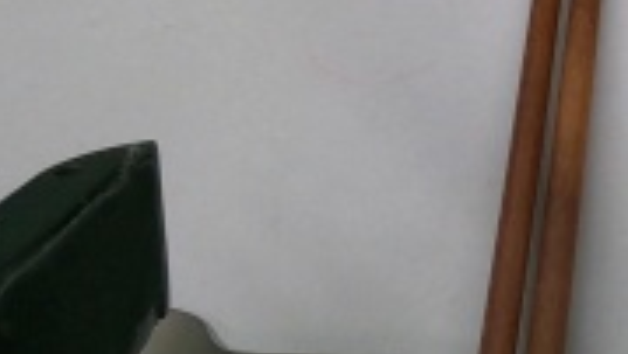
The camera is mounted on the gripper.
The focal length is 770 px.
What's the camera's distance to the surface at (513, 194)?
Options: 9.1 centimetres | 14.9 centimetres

14.9 centimetres

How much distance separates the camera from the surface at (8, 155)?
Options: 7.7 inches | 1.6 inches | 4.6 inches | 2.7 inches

7.7 inches

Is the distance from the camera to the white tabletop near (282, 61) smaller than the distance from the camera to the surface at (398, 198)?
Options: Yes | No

No

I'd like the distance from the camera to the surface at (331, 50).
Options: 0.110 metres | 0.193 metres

0.193 metres

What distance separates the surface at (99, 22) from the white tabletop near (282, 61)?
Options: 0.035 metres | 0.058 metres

0.058 metres

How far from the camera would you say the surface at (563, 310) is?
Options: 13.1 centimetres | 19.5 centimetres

13.1 centimetres

